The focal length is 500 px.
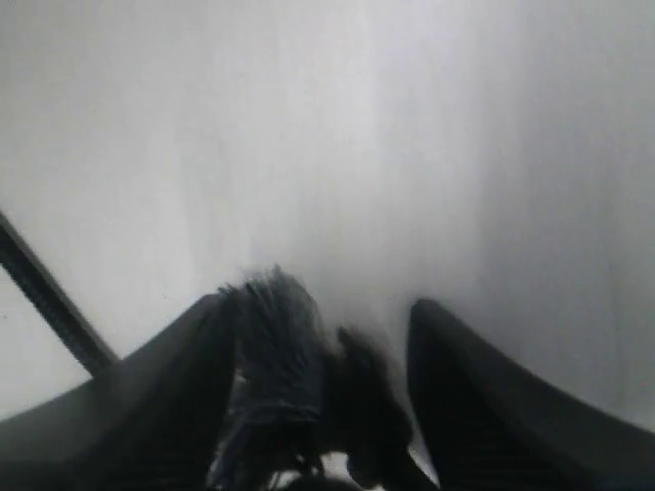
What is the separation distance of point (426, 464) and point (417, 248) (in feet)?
0.189

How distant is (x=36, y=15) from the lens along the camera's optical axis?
0.133m

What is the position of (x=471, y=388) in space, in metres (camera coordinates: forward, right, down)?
(0.081, 0.023, 0.026)

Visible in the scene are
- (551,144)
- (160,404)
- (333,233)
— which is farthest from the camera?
(333,233)

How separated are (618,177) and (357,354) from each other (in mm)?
71

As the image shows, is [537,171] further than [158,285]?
No

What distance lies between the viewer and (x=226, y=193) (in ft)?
0.417

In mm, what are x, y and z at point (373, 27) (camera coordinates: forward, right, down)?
(105, 10, -41)

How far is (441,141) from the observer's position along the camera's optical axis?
10.6 centimetres

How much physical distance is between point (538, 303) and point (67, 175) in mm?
127

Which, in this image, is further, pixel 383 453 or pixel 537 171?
pixel 383 453

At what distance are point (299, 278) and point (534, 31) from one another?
0.245ft

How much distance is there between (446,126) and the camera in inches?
4.14

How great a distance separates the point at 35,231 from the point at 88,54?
5.7 centimetres

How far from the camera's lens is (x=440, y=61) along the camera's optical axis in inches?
4.03

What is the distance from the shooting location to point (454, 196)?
0.109 meters

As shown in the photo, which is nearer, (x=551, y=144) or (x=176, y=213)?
(x=551, y=144)

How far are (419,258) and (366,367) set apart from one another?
0.034m

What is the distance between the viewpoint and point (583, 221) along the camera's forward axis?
0.101m

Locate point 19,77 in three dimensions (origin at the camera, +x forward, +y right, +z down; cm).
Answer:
(14.0, -8.4, -4.0)

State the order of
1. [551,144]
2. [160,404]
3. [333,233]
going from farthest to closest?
1. [333,233]
2. [551,144]
3. [160,404]

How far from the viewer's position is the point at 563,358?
11.0 cm

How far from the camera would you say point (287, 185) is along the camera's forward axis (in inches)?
4.75
